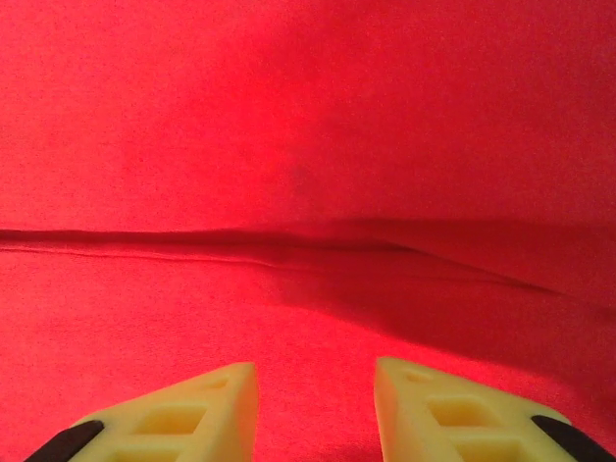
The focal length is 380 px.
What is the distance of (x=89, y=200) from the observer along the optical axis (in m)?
0.133

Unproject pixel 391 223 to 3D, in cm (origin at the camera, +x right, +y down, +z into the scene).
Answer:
(2.3, -0.2, 10.3)

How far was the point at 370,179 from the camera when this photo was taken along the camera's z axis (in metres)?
0.103

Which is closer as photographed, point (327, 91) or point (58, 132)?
point (327, 91)

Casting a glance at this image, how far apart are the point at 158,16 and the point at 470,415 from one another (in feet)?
0.423

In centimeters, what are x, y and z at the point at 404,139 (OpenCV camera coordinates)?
(2.5, -2.4, 10.0)

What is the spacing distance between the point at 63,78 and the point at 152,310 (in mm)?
83

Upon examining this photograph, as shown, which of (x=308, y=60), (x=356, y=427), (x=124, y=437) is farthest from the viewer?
(x=356, y=427)

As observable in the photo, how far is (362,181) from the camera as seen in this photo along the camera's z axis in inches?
4.10

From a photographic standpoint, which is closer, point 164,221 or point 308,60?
point 308,60

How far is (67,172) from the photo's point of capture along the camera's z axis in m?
0.134

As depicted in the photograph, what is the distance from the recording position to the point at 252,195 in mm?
114

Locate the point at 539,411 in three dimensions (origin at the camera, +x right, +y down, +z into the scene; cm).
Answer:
(4.0, 3.1, 6.4)

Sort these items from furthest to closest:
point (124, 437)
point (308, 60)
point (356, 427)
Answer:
point (356, 427), point (308, 60), point (124, 437)

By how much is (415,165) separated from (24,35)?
0.434 ft

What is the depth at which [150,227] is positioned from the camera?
5.06 inches

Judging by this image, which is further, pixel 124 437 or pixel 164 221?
pixel 164 221

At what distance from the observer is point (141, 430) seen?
0.215 feet

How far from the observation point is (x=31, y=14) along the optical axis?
123mm

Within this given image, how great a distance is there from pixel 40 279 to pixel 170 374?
6.3 centimetres

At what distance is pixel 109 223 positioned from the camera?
133 millimetres

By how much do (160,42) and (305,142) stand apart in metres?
0.053

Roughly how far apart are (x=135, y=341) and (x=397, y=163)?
114 mm
